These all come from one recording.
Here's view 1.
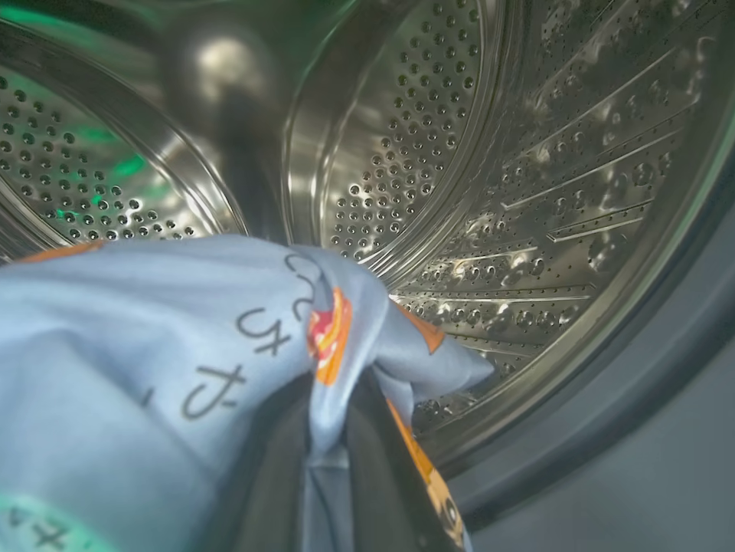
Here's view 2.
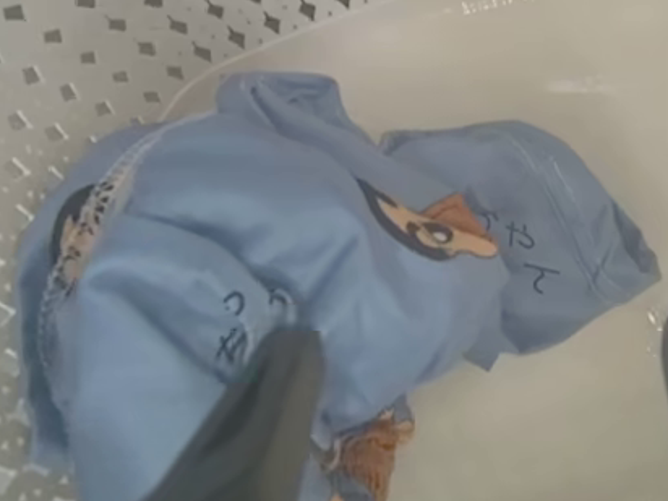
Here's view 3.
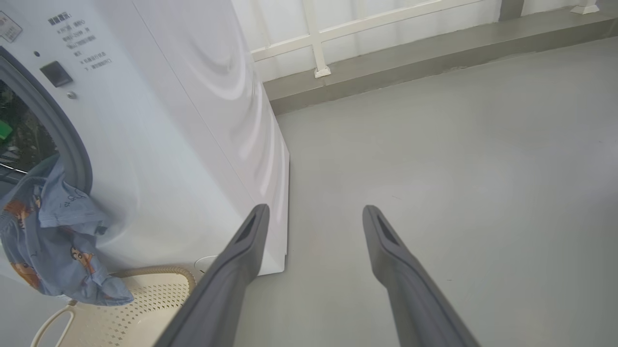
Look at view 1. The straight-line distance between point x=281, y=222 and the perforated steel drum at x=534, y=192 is 0.232 m.
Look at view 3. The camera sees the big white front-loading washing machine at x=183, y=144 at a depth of 0.272 m.
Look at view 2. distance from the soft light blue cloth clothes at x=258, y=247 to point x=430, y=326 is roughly 0.046 m
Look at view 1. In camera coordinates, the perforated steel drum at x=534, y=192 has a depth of 0.331 m.
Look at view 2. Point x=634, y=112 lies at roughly 0.275 m from the camera.
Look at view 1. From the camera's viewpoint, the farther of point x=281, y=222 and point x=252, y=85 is point x=281, y=222.
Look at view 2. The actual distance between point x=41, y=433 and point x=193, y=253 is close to 0.063 m.
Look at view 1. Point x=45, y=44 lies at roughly 0.259 m from the camera.
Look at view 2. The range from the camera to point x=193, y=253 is 0.183 m.
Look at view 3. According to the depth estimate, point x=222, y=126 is 0.358 m from the camera.
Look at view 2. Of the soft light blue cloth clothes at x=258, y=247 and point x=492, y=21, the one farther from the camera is point x=492, y=21.
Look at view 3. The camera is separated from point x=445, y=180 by 0.584 m.
